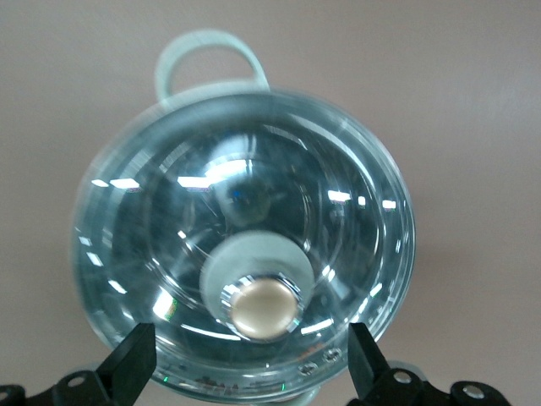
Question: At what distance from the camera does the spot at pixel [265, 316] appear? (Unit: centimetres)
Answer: About 18.2 cm.

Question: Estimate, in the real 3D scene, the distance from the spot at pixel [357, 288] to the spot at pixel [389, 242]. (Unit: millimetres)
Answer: About 47 mm.

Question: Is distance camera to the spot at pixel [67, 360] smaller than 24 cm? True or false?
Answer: False.

